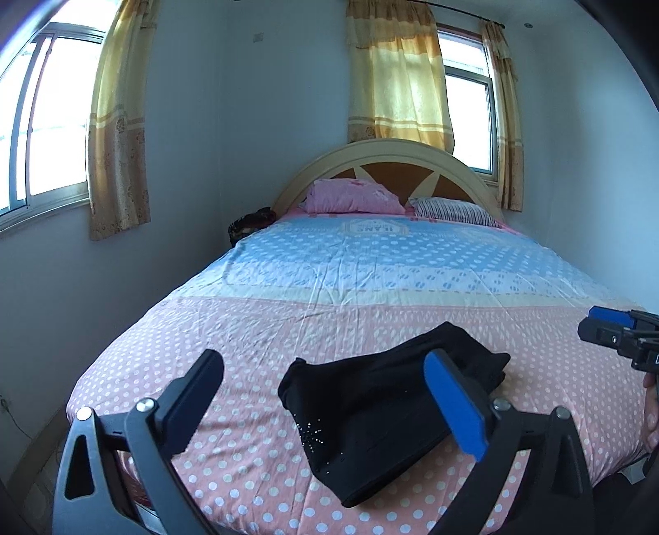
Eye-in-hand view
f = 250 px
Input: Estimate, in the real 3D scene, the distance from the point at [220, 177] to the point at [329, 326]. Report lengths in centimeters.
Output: 191.5cm
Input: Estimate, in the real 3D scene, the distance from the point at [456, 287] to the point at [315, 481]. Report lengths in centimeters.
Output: 53.0cm
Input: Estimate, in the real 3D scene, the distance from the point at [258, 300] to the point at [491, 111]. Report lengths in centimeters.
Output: 232.1cm
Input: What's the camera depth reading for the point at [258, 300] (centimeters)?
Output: 52.3cm
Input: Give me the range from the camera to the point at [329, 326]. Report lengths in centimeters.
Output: 44.0cm
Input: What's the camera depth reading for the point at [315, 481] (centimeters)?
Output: 18.8cm
